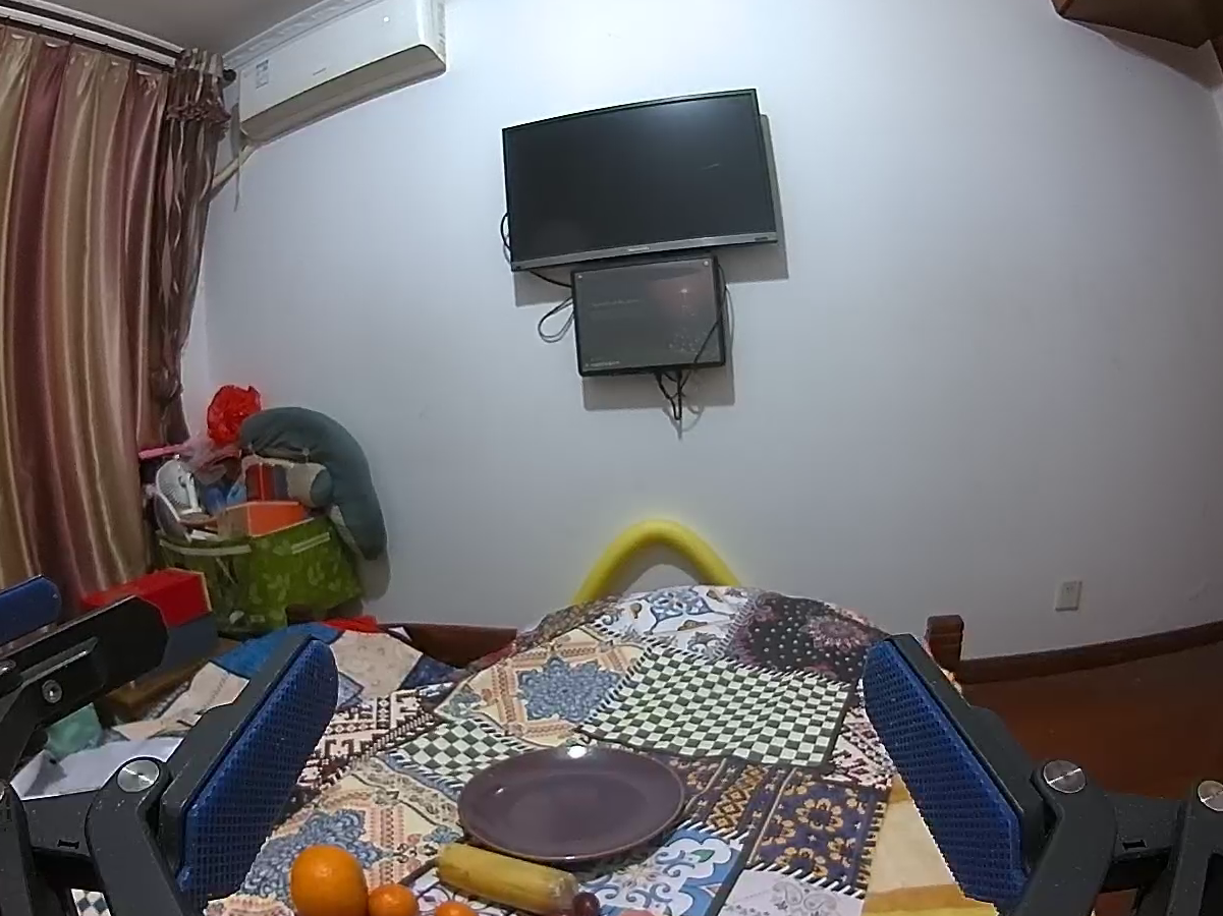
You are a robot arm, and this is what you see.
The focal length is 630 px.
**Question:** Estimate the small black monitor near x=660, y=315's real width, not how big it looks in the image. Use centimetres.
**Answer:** Around 38.3 cm

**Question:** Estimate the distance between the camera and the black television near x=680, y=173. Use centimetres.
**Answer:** Around 149.6 cm

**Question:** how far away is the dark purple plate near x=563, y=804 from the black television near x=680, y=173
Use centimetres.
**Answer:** Around 147.5 cm

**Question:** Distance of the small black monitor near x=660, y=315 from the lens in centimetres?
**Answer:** Around 156.7 cm

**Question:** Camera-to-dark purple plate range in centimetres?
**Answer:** Around 49.9 cm

